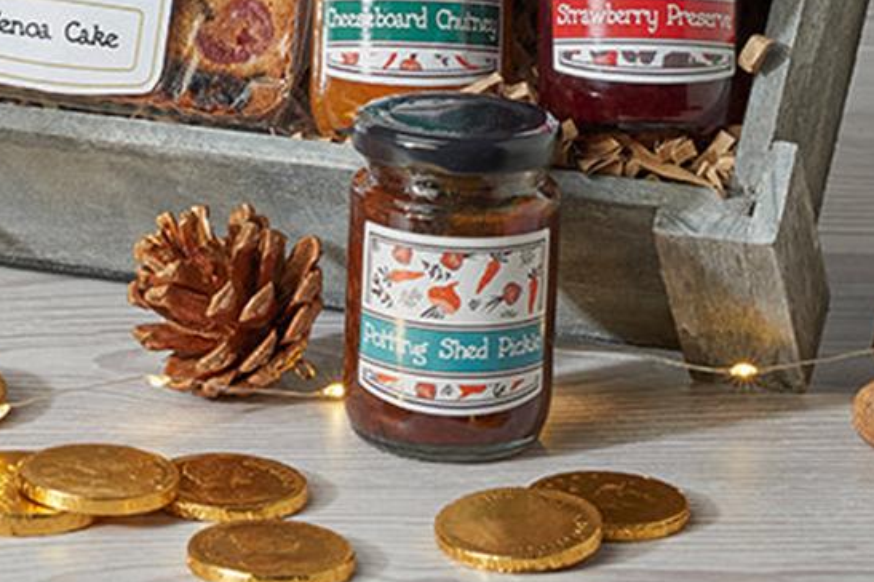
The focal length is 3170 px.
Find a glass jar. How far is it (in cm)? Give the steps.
Location: (452, 275)
Opposite edges: (446, 458), (456, 93)
Apparent size = sqrt((456 - 446)^2 + (458 - 93)^2) = 365 px
Real size ≈ 8.3 cm
Depth = focal length * real size / apparent size = 3170 * 8.3 / 365 = 72.1 cm
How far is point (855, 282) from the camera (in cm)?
85.7
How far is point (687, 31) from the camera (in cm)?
76.8
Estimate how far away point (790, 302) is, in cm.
76.0
